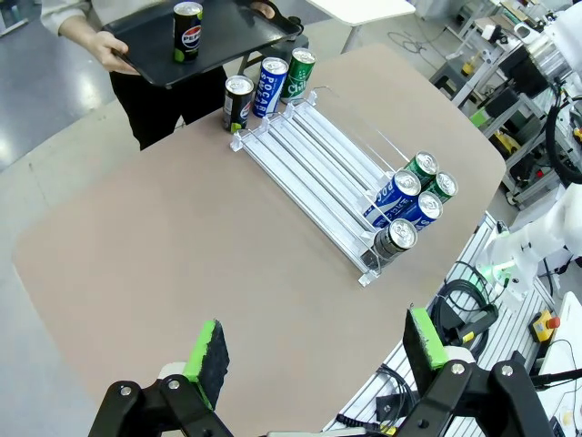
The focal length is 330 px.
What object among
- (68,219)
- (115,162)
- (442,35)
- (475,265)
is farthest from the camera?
(442,35)

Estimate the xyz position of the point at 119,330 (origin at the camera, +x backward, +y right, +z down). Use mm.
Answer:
(-458, -271, 170)

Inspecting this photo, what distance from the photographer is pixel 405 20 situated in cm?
288.3

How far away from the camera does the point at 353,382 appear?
0.516 meters

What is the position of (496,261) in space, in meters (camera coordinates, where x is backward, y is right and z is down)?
(-0.853, 0.623, 0.117)

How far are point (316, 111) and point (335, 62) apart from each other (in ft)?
0.774

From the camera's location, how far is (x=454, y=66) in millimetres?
2074

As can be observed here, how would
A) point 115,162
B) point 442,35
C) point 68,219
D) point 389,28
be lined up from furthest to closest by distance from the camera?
point 442,35 > point 389,28 > point 115,162 > point 68,219

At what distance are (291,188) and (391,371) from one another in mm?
454

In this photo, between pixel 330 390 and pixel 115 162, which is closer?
pixel 330 390

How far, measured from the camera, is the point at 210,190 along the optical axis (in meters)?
0.593

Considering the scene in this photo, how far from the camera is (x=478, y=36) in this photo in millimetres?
2805

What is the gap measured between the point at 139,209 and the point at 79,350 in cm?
26.7

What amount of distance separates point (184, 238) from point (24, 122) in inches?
68.98

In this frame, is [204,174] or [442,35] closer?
[204,174]

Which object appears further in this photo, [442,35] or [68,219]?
[442,35]

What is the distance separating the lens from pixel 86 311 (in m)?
0.453

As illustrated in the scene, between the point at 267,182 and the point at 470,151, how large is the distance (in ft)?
2.056

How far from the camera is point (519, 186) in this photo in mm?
2081

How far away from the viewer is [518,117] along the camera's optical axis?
2134mm

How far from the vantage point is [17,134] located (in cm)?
138.1

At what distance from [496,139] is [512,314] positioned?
5.963 feet

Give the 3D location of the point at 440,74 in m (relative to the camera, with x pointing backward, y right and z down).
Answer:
(-2.100, 1.117, -1.103)
